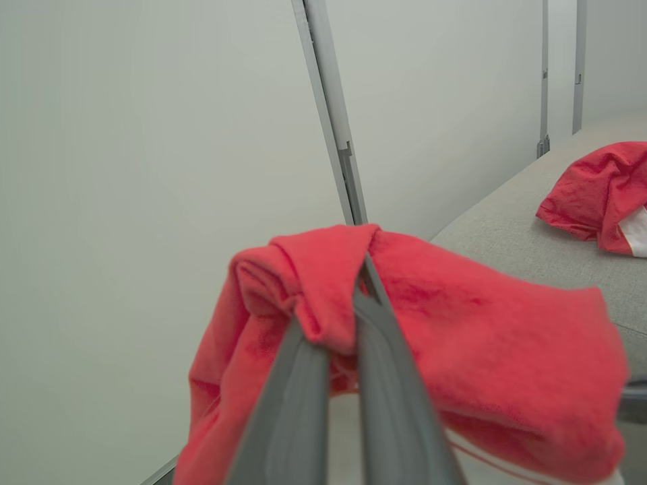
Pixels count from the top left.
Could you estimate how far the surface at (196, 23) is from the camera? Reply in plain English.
Roughly 519 mm.

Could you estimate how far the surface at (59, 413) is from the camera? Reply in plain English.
Roughly 532 mm.

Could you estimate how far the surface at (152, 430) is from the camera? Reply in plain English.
Roughly 629 mm.

